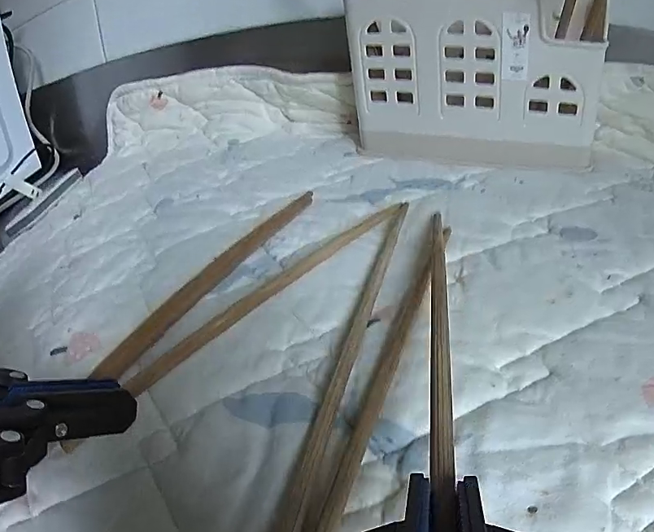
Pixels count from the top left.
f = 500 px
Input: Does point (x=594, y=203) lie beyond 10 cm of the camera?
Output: Yes.
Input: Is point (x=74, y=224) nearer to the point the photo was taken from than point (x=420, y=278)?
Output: No.
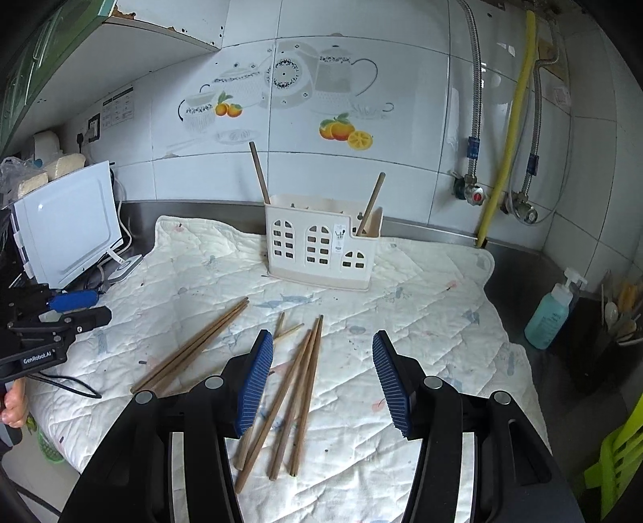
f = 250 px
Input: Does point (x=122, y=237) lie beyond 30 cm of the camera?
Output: Yes.
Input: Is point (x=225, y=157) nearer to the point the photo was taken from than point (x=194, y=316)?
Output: No.
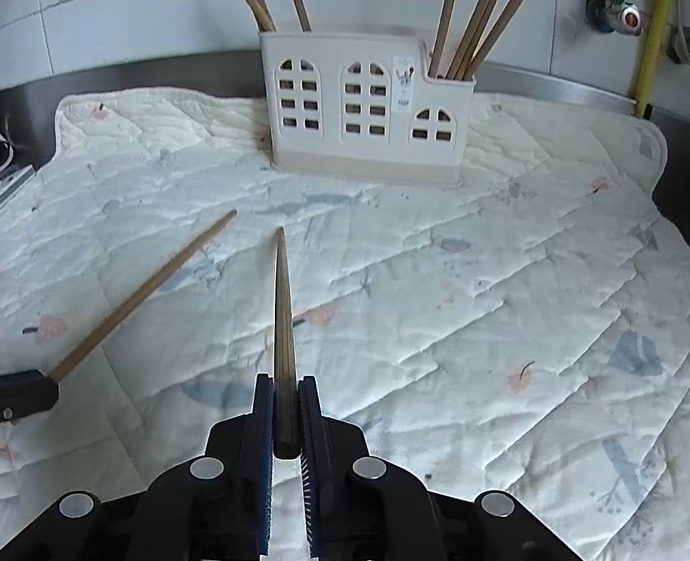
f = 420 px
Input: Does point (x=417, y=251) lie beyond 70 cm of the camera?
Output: No.
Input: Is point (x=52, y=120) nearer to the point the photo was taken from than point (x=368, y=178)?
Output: No.
